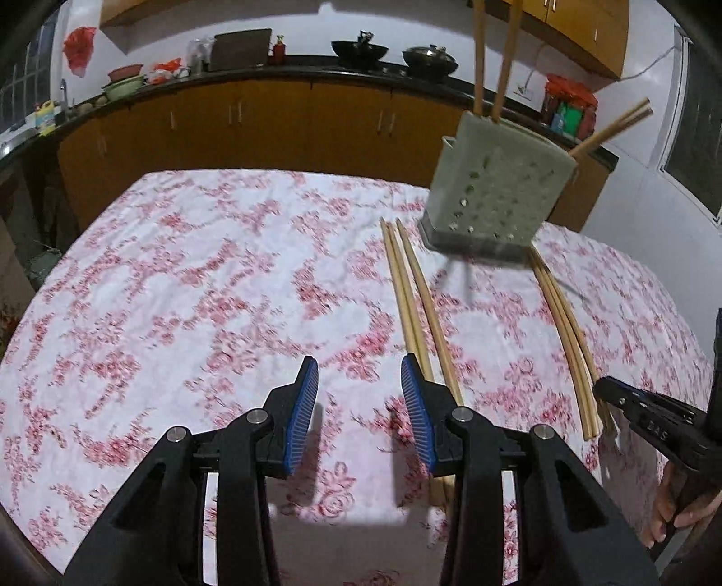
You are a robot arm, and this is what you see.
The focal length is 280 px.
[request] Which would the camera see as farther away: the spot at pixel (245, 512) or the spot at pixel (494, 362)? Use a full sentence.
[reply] Given the spot at pixel (245, 512) and the spot at pixel (494, 362), the farther one from the lens is the spot at pixel (494, 362).
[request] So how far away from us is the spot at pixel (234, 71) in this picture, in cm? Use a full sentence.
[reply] The distance from the camera to the spot at pixel (234, 71) is 97.5 centimetres.
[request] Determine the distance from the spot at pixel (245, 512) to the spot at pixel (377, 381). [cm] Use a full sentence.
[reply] The distance from the spot at pixel (245, 512) to the spot at pixel (377, 381) is 13.1 centimetres.
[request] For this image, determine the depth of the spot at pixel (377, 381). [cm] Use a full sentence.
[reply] The z-distance from the camera to the spot at pixel (377, 381) is 17.0 centimetres.
